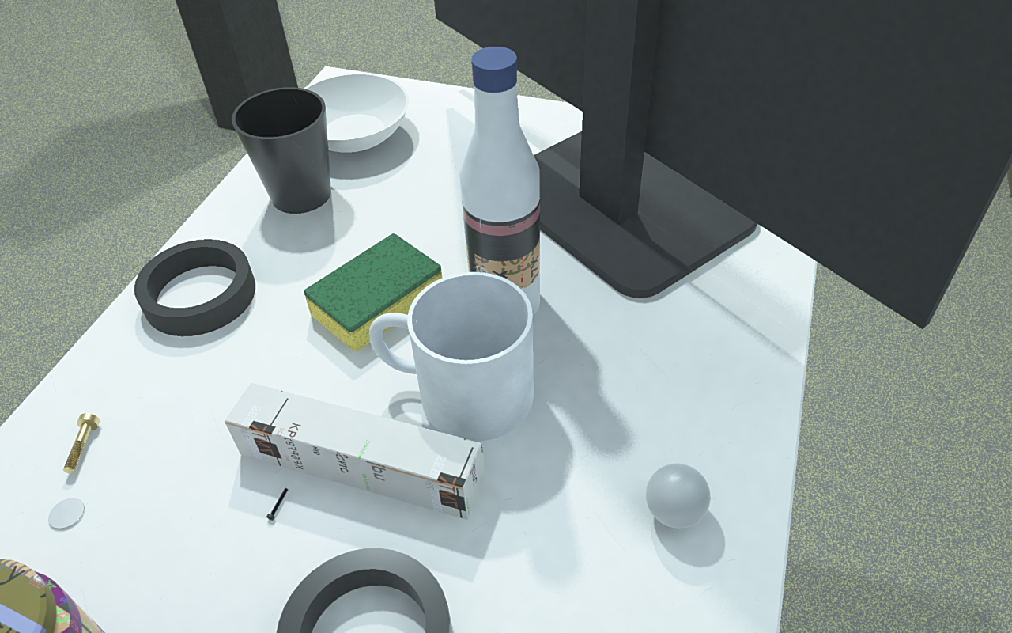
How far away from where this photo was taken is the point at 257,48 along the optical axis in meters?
1.96

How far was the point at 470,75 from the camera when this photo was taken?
221.1 cm

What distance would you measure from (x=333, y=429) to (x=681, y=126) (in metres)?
0.36

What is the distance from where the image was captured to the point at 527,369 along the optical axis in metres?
0.59

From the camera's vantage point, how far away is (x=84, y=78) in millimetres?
2268

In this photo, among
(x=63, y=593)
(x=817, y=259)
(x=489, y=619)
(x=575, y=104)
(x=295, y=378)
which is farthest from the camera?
(x=575, y=104)

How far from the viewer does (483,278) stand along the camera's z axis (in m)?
0.60

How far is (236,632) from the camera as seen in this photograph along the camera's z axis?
515 millimetres

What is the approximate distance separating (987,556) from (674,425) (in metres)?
0.90

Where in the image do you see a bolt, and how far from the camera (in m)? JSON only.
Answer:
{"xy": [81, 440], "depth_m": 0.608}

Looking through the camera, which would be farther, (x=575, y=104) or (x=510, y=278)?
(x=575, y=104)

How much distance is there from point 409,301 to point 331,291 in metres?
0.07

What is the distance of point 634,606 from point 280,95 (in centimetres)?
56.0

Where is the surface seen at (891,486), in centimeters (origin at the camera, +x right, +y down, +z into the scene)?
(62.2, 27.4, 131.1)

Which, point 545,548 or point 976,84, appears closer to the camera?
point 976,84

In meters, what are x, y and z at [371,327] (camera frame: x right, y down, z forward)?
(-0.100, 0.008, 0.602)

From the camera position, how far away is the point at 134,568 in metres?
0.55

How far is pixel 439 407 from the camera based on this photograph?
59.0cm
